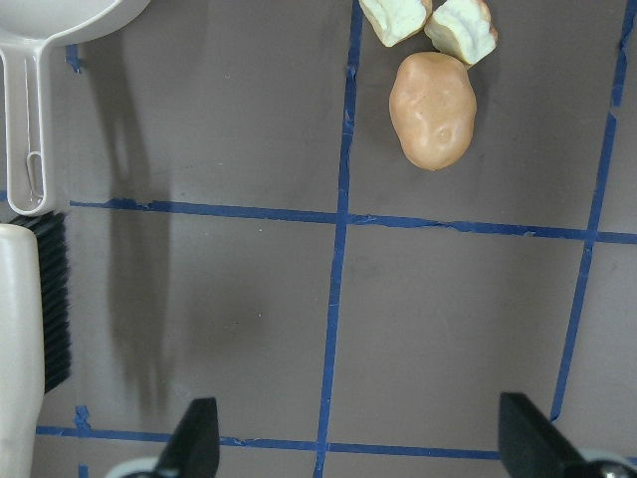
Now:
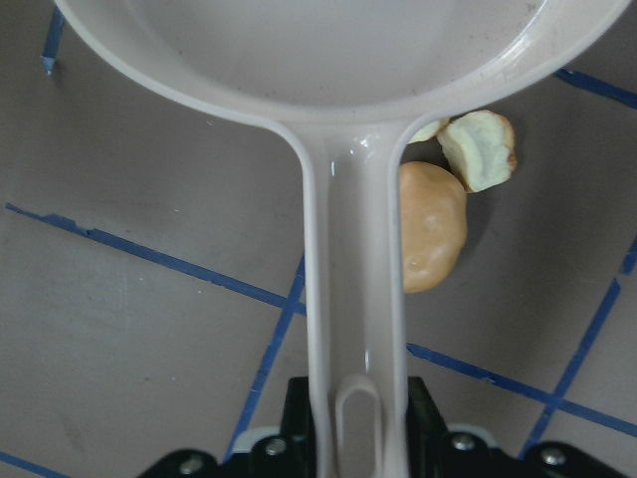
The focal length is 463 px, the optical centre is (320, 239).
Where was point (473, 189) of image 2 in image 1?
[469, 62]
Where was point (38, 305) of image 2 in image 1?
[120, 285]
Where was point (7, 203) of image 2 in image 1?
[70, 201]
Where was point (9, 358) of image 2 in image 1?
[106, 342]
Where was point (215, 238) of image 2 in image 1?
[260, 178]
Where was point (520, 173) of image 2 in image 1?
[503, 40]
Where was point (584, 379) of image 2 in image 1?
[610, 209]
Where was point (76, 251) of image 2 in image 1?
[142, 226]
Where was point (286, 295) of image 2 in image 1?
[335, 211]
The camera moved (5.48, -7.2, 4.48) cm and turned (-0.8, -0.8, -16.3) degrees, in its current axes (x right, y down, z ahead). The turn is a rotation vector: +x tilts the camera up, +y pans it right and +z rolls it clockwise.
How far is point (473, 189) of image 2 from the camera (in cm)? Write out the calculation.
Same point in image 1: (469, 62)
Lens distortion: small
Corrected for the turn = (469, 62) rotated by (0.8, 0.8, 16.3) degrees = (522, 104)
Disparity in y = 104 - 189 = -85 px
Pixels from centre = 104 - 239 = -135 px
Depth = (focal length * move down - pixels from centre * move ahead) / disparity = (463 * (-7.2) - (-135) * 4.48) / (-85) = (-3333.6 - (-604.8)) / (-85) = -2728.8 / (-85) = 32.1 cm
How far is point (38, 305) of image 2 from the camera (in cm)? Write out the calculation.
Same point in image 1: (120, 285)
Lens distortion: small
Corrected for the turn = (120, 285) rotated by (0.8, 0.8, 16.3) degrees = (124, 222)
Disparity in x = 124 - 38 = 86 px
Pixels from centre = 124 - 320 = -196 px
Depth = (focal length * move right - pixels from centre * move ahead) / disparity = (463 * 5.48 - (-196) * 4.48) / 86 = (2537.24 - (-878.08)) / 86 = 3415.32 / 86 = 39.7 cm
